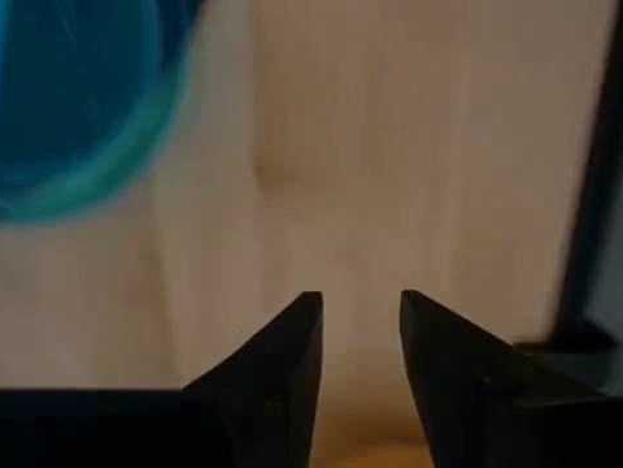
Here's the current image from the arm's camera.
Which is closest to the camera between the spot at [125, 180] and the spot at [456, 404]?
the spot at [456, 404]

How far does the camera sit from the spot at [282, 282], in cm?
21.4 cm

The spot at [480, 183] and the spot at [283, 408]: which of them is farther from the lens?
the spot at [480, 183]

